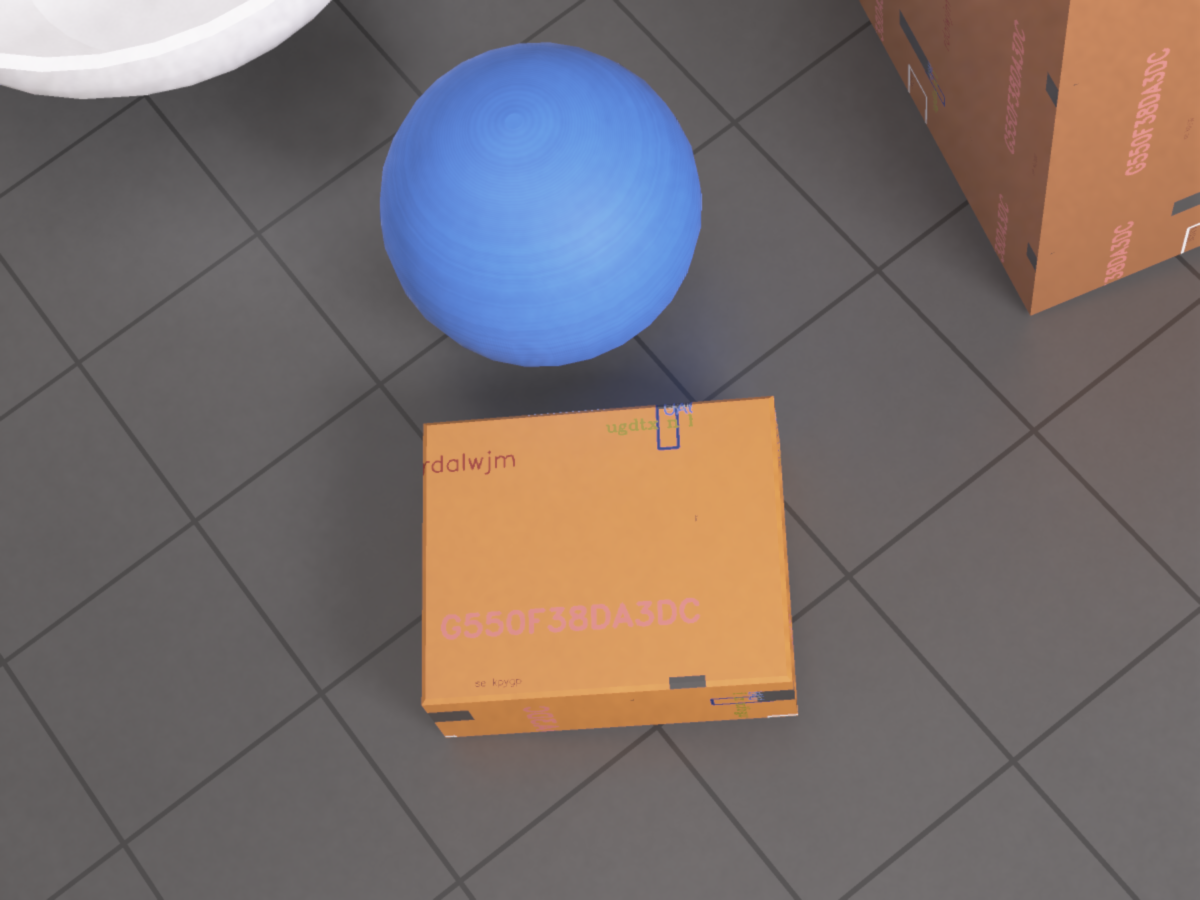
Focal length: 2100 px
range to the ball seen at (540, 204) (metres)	0.343
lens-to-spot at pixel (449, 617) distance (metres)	0.351
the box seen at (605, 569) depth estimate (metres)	0.350
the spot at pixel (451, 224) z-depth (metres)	0.348
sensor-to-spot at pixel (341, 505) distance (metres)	0.385
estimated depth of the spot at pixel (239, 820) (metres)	0.365
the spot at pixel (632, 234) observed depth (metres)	0.349
